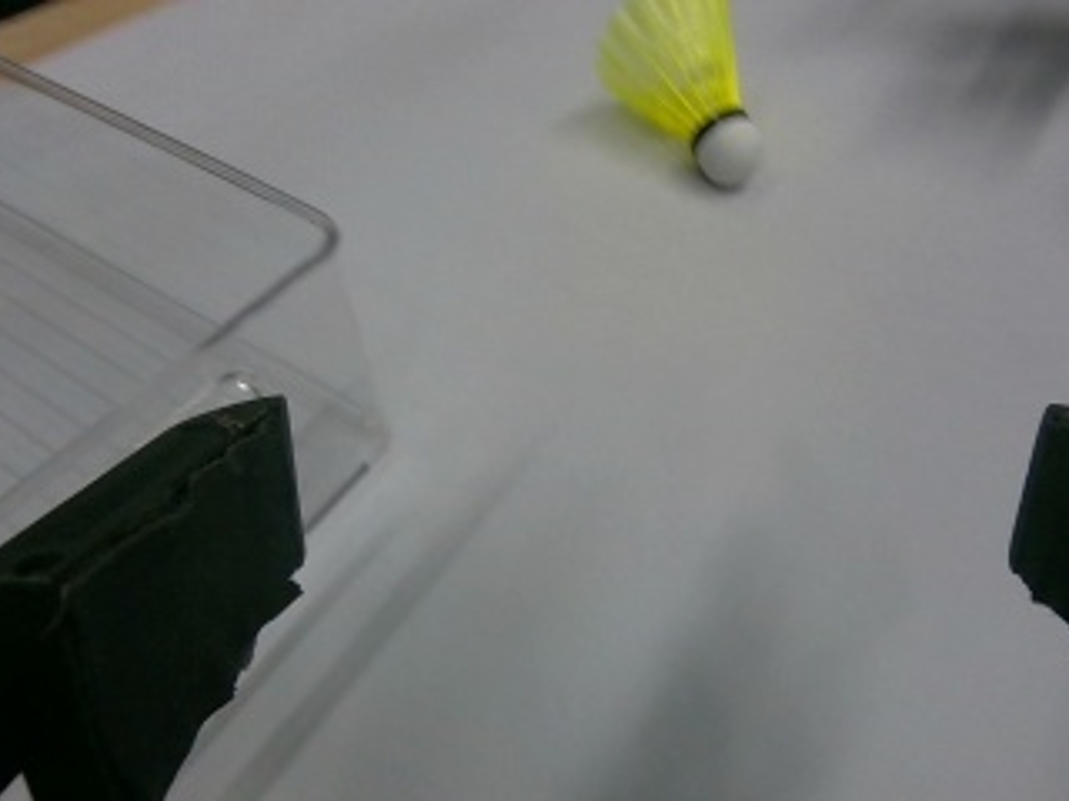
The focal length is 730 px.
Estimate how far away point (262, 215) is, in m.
0.278
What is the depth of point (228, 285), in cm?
25.3
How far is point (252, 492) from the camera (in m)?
0.079
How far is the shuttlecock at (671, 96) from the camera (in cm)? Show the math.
True size ≈ 4.9 cm
Edges: (626, 107), (740, 81)
Size in the image = √((740 − 626)² + (107 − 81)²) = 117 px
Depth = focal length × true size / size in the image = 730 × 4.9 / 117 = 30.6 cm
